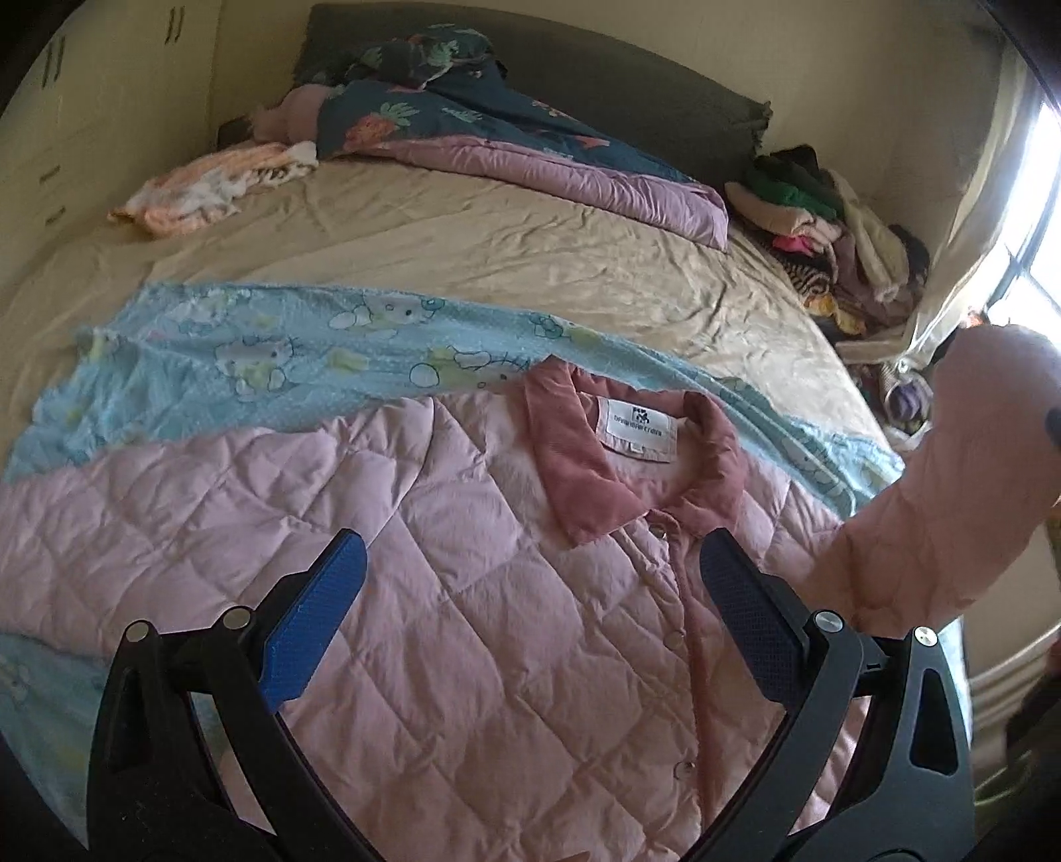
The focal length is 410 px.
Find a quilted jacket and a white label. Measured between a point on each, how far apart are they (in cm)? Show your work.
Quilted jacket: at (532, 680), depth ≈ 21.3 cm
White label: at (646, 429), depth ≈ 39.1 cm
Difference across the image ≈ 18.8 cm
Depth difference = 39.1 − 21.3 = 17.8 cm
Distance = √(difference across the image² + depth difference²) = √(18.8² + 17.8²) = 25.9 cm
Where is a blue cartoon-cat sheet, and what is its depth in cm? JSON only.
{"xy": [207, 357], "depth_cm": 32.1}
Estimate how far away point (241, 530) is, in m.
0.21
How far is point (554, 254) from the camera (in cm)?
67.2
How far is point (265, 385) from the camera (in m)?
0.32
